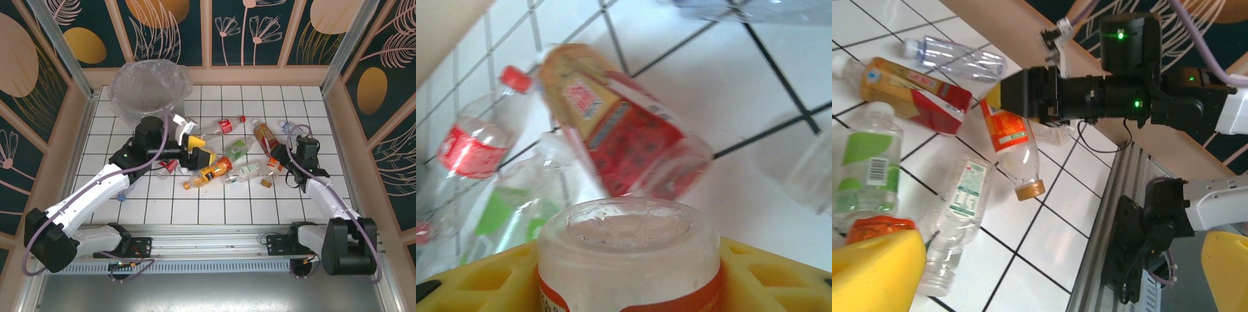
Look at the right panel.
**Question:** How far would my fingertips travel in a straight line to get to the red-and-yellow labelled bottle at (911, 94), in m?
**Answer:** I'd put it at 0.367m.

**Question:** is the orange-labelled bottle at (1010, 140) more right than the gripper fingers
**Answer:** no

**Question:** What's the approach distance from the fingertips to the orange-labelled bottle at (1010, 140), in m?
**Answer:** About 0.255m, forward only.

